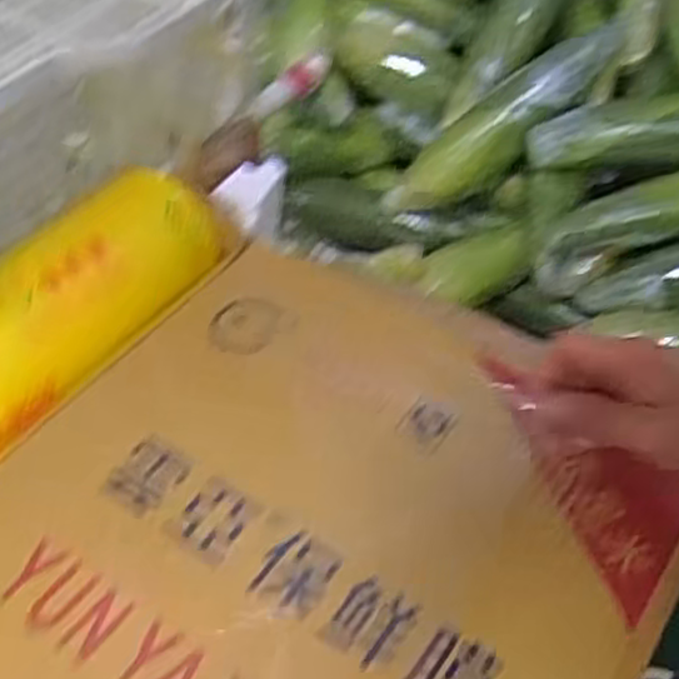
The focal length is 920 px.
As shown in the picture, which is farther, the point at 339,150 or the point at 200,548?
the point at 339,150

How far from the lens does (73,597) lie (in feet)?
1.449

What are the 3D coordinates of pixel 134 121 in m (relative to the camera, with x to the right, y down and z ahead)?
(-0.147, -0.156, 0.674)

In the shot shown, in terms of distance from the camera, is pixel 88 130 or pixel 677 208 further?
pixel 677 208

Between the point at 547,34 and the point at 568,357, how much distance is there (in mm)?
635

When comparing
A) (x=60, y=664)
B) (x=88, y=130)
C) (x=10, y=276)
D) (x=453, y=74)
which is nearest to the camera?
(x=60, y=664)

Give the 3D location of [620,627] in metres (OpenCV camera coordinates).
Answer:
(0.136, 0.139, 0.440)

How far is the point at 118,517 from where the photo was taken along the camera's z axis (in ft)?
1.551

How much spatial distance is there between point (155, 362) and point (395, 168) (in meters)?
0.586

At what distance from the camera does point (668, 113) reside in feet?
2.781

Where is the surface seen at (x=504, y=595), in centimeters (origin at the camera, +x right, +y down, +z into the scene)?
(8.1, 12.6, 45.0)

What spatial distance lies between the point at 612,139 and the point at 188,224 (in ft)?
1.432

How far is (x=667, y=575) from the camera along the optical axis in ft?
1.499

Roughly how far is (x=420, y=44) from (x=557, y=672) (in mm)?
761

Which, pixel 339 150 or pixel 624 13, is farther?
pixel 339 150

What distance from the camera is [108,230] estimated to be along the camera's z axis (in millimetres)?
598

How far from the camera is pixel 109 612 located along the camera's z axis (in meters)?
0.438

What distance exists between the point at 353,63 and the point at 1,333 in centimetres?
58.1

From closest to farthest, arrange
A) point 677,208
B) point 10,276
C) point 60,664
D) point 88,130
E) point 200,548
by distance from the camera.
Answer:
point 60,664 → point 200,548 → point 10,276 → point 88,130 → point 677,208

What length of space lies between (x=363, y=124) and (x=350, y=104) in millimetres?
28

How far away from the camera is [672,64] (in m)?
0.881

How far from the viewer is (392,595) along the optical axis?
0.448m

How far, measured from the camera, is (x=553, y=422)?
45.4 cm
